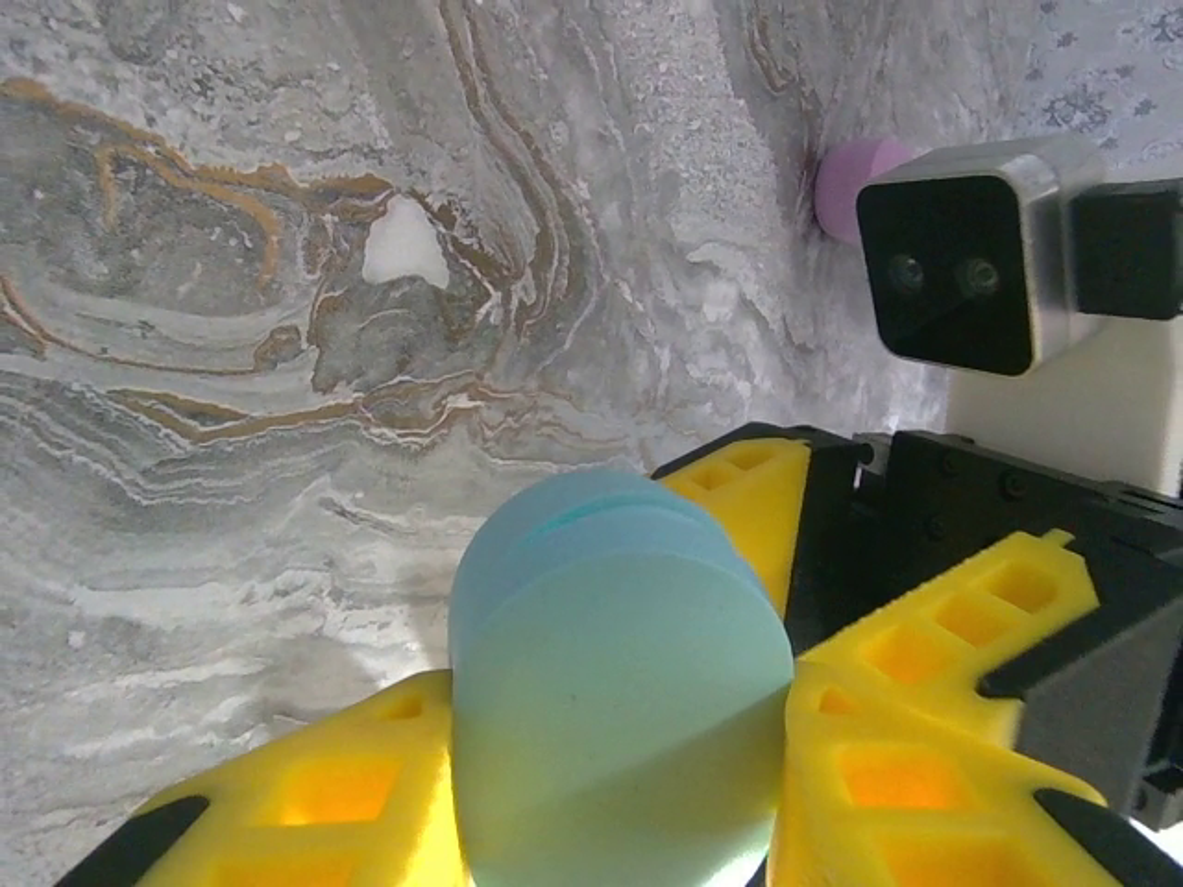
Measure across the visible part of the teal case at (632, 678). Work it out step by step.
True size ≈ 3.7 cm
Endpoints: (453, 678), (790, 678)
Size in the image = 790 - 453 = 337 px
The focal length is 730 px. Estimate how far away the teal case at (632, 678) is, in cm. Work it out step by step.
Depth = focal length * true size / size in the image = 730 * 3.7 / 337 = 8.0 cm
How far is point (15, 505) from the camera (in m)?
0.104
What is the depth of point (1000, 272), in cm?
13.5
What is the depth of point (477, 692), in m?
0.076
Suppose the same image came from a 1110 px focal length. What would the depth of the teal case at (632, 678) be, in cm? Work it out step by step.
Depth = focal length * true size / size in the image = 1110 * 3.7 / 337 = 12.2 cm
